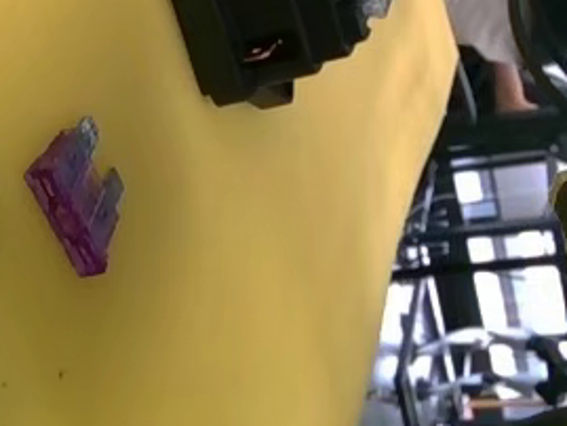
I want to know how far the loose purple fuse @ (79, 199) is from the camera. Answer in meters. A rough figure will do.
0.12 meters.
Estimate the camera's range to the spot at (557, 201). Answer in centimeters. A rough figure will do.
11 centimeters.
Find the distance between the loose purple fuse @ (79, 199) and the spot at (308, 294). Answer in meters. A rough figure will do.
0.10 meters.
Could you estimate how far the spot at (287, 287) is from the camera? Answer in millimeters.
198 millimeters.
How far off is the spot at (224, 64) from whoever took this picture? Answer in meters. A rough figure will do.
0.17 meters.
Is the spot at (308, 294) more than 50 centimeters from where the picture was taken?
No.
